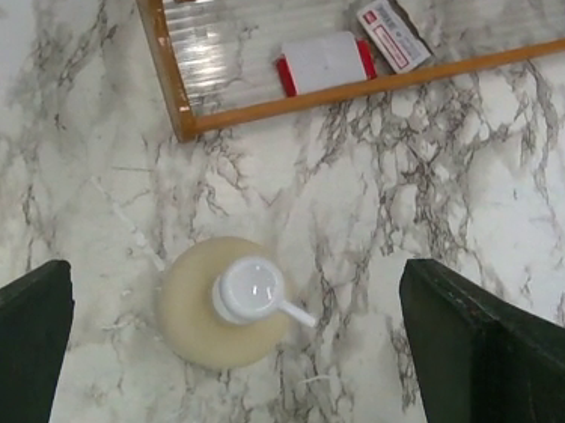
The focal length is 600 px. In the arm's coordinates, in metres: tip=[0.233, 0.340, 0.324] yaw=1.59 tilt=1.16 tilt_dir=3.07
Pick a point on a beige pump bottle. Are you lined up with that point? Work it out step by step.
Beige pump bottle: pixel (223, 307)
Spot straight below the gripper: (172, 321)
Offset right in the picture ≈ 0.018 m
Offset up in the picture ≈ 0.003 m
Picture right, in the arm's axes = (cos(yaw), sin(yaw)) = (cos(1.59), sin(1.59)) = (-0.019, 1.000)
Picture up, in the arm's axes = (-sin(yaw), cos(yaw)) = (-1.000, -0.019)
Move = offset right × picture right + offset up × picture up = 0.018 × (-0.019, 1.000) + 0.003 × (-1.000, -0.019) = (-0.003, 0.018) m
New position = tip + move = (0.233, 0.340) + (-0.003, 0.018) = (0.230, 0.358) m
Length of the move = √((-0.003)² + 0.018²) = 0.018 m
Lined up (within 0.02 m)? 0.018 < 0.02, so yes
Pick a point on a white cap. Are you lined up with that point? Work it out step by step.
White cap: pixel (250, 288)
Spot straight below the gripper: (172, 321)
Offset right in the picture ≈ 0.029 m
Offset up in the picture ≈ 0.010 m
Picture right, in the arm's axes = (cos(yaw), sin(yaw)) = (cos(1.59), sin(1.59)) = (-0.019, 1.000)
Picture up, in the arm's axes = (-sin(yaw), cos(yaw)) = (-1.000, -0.019)
Move = offset right × picture right + offset up × picture up = 0.029 × (-0.019, 1.000) + 0.010 × (-1.000, -0.019) = (-0.011, 0.029) m
New position = tip + move = (0.233, 0.340) + (-0.011, 0.029) = (0.222, 0.369) m
Length of the move = √((-0.011)² + 0.029²) = 0.031 m
Lined up (within 0.02 m)? 0.031 ≥ 0.02, so no
